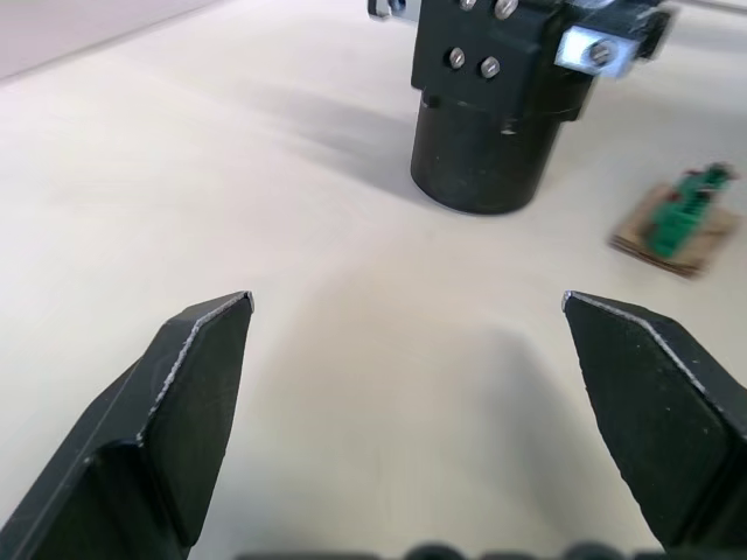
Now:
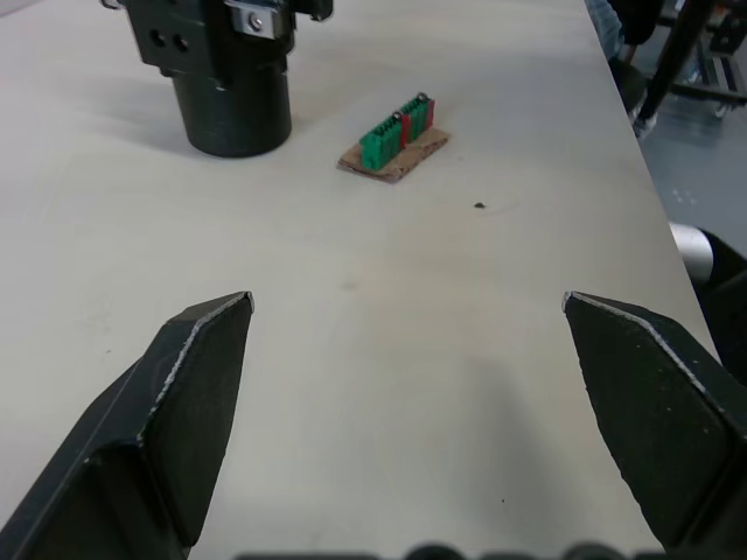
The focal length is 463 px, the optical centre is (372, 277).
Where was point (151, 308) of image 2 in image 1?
[430, 436]
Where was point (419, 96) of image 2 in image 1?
[720, 167]
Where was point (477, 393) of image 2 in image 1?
out of view
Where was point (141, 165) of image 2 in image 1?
[362, 207]
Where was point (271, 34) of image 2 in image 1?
[614, 71]
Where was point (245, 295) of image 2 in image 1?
on the gripper
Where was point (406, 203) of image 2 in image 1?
[723, 312]
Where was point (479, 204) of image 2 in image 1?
out of view
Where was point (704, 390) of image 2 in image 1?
on the gripper
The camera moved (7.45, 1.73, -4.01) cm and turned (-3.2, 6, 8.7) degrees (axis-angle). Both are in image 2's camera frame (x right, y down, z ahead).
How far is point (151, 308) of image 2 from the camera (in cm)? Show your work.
In image 1: (430, 436)
Lens distortion: small
With the camera's turn undone = (430, 436) rotated by (3.2, -6, -8.7) degrees = (402, 400)
Shift in x = 402 - 151 = 251 px
Pixels from centre = 402 - 372 = 30 px
Depth = (focal length * move right - pixels from centre * move ahead) / shift = (463 * 7.45 - 30 * (-4.01)) / 251 = (3449.35 - (-120.3)) / 251 = 3569.65 / 251 = 14.2 cm
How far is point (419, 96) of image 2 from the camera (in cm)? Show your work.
In image 1: (720, 167)
Lens distortion: small
With the camera's turn undone = (720, 167) rotated by (3.2, -6, -8.7) degrees = (634, 102)
Shift in x = 634 - 419 = 215 px
Pixels from centre = 634 - 372 = 262 px
Depth = (focal length * move right - pixels from centre * move ahead) / shift = (463 * 7.45 - 262 * (-4.01)) / 215 = (3449.35 - (-1050.62)) / 215 = 4499.97 / 215 = 20.9 cm
